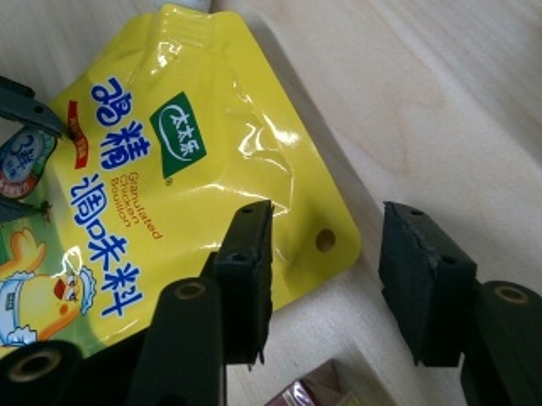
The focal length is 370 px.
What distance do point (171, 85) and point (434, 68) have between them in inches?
3.84

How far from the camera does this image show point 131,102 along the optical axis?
0.525 ft

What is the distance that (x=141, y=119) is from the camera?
15.5cm

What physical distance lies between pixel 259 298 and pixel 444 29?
0.101 meters

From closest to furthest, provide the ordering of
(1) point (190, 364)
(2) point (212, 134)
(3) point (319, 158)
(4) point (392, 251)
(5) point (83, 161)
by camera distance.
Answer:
(1) point (190, 364) < (4) point (392, 251) < (3) point (319, 158) < (2) point (212, 134) < (5) point (83, 161)

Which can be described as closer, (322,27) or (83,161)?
(322,27)

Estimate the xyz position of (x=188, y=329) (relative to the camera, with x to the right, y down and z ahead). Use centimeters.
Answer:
(-1.3, 2.0, 5.9)

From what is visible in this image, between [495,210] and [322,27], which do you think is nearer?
[495,210]

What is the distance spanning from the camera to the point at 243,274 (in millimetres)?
70

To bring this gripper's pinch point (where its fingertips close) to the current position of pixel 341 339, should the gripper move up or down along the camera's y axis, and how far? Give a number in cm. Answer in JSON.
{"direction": "down", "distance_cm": 3.7}

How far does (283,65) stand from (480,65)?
6.8 centimetres

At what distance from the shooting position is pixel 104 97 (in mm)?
168

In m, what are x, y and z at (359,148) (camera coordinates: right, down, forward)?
(0.030, -0.018, 0.121)

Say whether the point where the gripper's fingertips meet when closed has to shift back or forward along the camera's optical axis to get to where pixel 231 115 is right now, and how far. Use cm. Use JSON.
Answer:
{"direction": "forward", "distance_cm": 2.0}

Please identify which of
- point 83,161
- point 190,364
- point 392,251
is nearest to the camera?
point 190,364

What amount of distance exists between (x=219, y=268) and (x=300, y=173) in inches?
2.14

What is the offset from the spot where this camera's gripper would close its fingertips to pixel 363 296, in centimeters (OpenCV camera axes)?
(1.4, 2.3, 0.2)

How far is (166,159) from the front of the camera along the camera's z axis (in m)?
0.142

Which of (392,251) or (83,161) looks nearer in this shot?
(392,251)

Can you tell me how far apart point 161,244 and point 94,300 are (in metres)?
0.038

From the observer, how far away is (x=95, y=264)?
0.150m

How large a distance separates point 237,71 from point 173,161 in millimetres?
41

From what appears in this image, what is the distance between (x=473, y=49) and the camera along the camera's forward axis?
108 millimetres

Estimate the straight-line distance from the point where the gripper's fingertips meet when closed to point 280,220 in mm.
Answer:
14

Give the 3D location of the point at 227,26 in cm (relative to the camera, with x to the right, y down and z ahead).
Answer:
(-1.6, -6.7, 13.9)

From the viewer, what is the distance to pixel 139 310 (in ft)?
0.448

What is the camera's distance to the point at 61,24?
221mm
